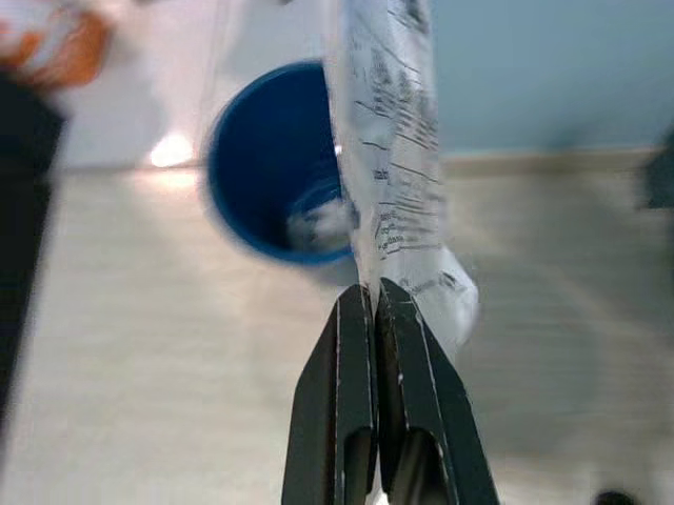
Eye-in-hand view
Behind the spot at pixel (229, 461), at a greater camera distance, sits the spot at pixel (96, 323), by 12.2 cm.
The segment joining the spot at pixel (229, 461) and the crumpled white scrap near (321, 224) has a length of 44.3 cm.
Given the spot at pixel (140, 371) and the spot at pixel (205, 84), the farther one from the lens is the spot at pixel (205, 84).
